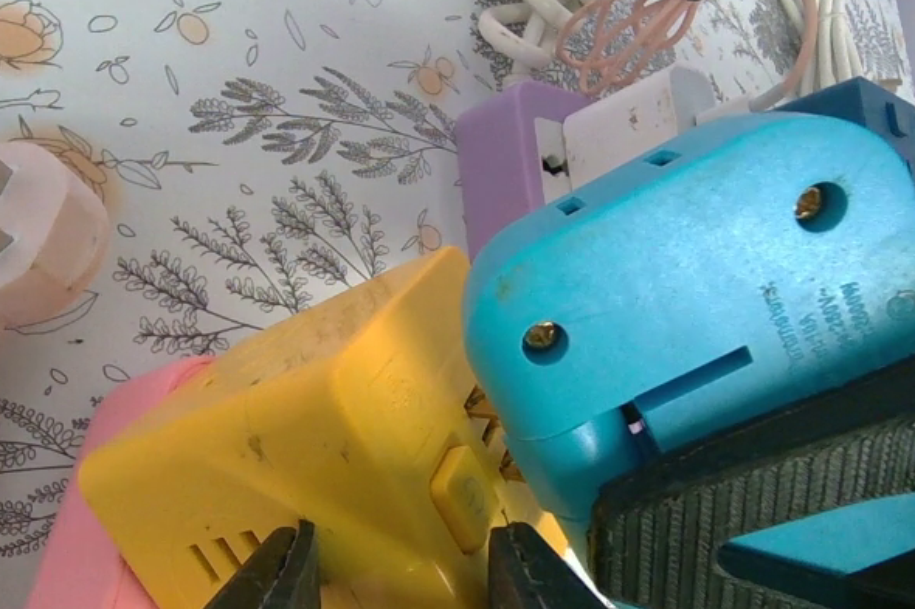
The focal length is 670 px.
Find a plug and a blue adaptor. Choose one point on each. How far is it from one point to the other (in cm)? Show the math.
Plug: at (10, 223), depth ≈ 12.9 cm
Blue adaptor: at (721, 282), depth ≈ 8.1 cm
Difference across the image ≈ 11.5 cm
Depth difference = 12.9 − 8.1 = 4.8 cm
Total distance = √(difference across the image² + depth difference²) = √(11.5² + 4.8²) = 12.5 cm
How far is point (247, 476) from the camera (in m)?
0.094
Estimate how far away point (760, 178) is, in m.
0.077
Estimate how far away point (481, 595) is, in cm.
9.6
